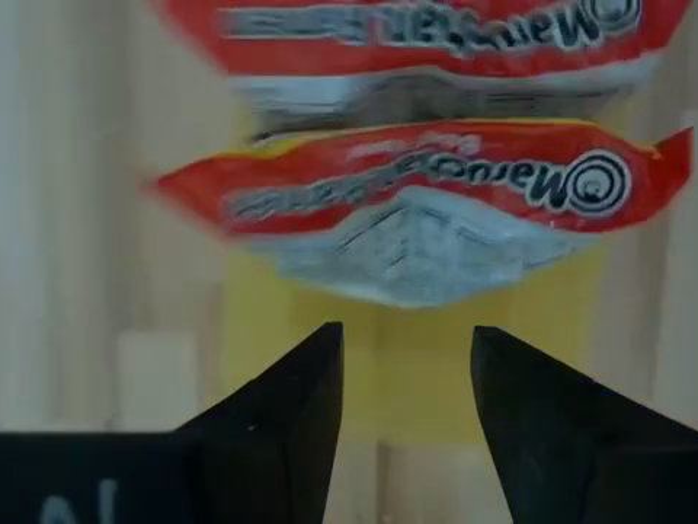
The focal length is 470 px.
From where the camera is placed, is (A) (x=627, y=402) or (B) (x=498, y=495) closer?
(A) (x=627, y=402)

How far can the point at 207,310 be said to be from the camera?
0.23 m

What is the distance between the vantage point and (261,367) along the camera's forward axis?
0.775 feet

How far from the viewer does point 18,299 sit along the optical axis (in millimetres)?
241

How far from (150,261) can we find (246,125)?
0.08 metres

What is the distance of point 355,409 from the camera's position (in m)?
0.23

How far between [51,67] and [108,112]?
32 millimetres

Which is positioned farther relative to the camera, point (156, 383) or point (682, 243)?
point (156, 383)

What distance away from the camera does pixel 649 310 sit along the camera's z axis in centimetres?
21.6

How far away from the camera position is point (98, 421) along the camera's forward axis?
24.8cm

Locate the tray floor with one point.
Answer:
(412, 315)

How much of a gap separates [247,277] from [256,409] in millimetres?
168

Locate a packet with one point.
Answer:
(419,182)

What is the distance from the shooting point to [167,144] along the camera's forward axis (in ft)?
0.73

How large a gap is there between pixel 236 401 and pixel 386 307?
0.16 metres

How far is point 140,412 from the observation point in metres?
0.24

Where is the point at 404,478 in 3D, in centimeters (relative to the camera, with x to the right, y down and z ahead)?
(2.9, 11.1, 23.9)

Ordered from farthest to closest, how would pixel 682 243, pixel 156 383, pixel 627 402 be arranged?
pixel 156 383 → pixel 682 243 → pixel 627 402

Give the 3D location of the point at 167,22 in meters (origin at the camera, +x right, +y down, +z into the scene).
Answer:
(-0.081, -0.107, 0.214)
